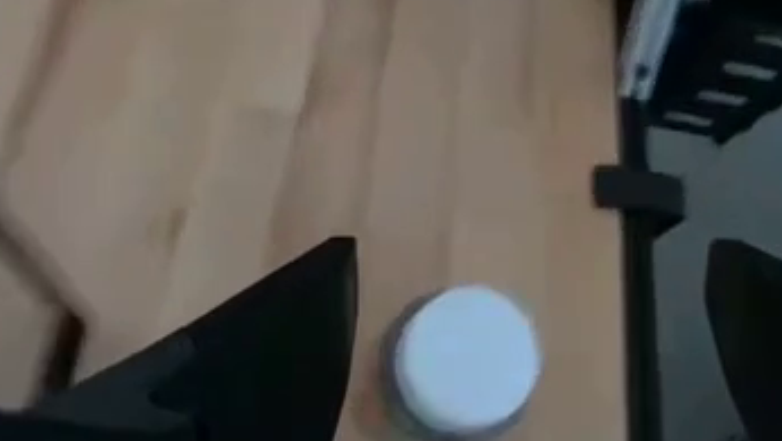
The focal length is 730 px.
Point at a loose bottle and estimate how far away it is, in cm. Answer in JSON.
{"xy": [464, 362], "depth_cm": 26.4}
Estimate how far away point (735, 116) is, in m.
0.68
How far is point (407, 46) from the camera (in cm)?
45.4
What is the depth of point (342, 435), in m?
0.35
